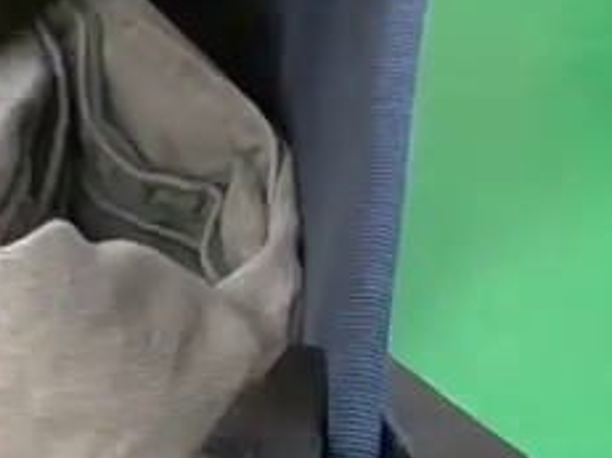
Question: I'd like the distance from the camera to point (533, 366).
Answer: 35.6 cm

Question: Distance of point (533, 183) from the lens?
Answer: 38.2 cm

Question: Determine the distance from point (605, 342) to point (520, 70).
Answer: 12.8 cm

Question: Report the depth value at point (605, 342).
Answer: 35.8 cm

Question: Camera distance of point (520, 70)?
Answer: 40.0 cm

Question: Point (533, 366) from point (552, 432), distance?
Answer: 2.7 cm

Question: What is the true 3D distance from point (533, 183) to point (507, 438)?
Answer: 11.0 cm

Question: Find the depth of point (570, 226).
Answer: 37.5 cm

